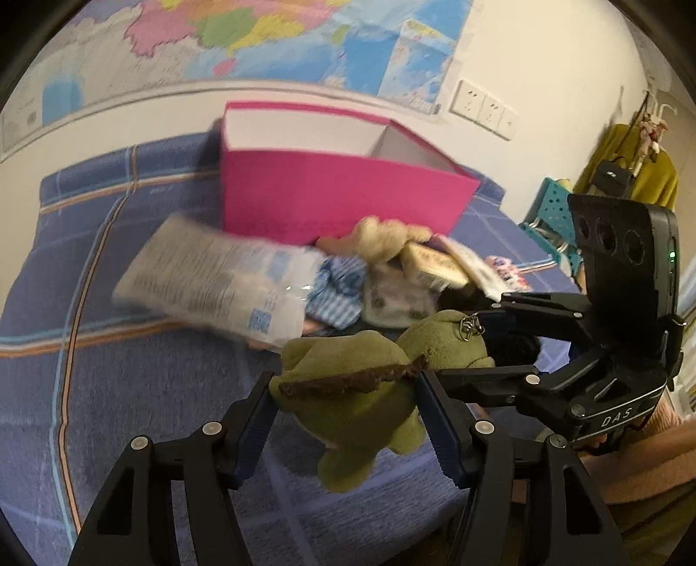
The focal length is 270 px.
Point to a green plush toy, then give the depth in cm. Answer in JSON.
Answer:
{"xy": [353, 392], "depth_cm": 9.8}

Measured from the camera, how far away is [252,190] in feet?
0.625

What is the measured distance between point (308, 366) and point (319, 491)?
0.086 m

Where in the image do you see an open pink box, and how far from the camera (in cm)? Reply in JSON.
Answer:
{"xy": [339, 196], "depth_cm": 22.8}

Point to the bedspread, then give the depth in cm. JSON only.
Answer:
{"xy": [152, 414], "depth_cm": 12.2}

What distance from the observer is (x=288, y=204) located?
0.705ft

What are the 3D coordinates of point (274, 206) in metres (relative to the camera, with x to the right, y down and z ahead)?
(-0.063, -0.083, 0.211)

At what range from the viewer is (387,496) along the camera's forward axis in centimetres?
12.7

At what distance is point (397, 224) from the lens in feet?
0.821

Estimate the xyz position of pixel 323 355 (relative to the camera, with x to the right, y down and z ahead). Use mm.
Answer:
(-10, 20, 100)

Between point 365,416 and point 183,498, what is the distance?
116 millimetres

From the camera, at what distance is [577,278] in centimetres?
85.2

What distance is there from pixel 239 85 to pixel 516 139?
68.4cm

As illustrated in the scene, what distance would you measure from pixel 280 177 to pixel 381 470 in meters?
0.220

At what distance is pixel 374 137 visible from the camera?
41.2cm

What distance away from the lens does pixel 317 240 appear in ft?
0.855

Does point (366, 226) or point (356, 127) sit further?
point (356, 127)

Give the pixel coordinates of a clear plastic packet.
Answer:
[218, 279]

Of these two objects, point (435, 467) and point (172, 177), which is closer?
point (435, 467)

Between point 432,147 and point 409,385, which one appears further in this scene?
point 432,147

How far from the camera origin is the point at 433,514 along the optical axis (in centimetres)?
12.1
